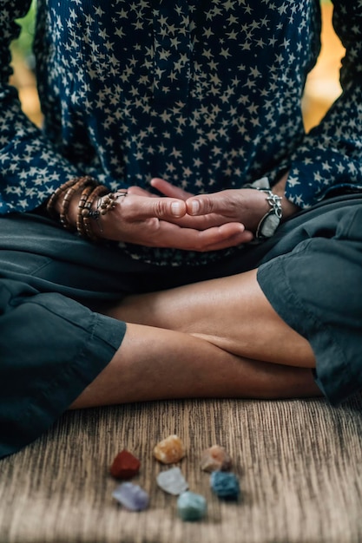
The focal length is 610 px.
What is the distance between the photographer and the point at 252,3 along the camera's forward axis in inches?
34.9

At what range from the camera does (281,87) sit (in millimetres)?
954

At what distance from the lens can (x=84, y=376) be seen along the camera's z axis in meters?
0.82

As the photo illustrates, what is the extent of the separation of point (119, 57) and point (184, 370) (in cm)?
48

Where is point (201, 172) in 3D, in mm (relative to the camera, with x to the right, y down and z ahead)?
(34, -163, 1001)

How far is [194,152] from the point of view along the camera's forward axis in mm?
981

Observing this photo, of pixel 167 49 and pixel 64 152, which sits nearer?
pixel 167 49

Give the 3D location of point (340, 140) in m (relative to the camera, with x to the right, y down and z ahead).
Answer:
(0.26, -0.22, 1.01)

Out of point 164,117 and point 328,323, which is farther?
point 164,117

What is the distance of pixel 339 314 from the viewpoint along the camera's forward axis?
794mm

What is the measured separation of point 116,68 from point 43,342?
0.43 m

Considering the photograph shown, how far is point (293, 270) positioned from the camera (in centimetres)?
84

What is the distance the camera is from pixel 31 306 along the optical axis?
821 millimetres

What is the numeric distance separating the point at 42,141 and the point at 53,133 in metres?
0.07

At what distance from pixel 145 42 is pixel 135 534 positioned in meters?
0.67

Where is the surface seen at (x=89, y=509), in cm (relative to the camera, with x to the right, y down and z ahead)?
(-11, 28, 71)

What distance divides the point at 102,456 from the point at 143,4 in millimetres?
631

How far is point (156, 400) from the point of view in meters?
0.88

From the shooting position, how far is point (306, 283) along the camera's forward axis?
0.82m

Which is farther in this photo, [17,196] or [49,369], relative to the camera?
[17,196]

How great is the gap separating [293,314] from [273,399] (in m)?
0.15
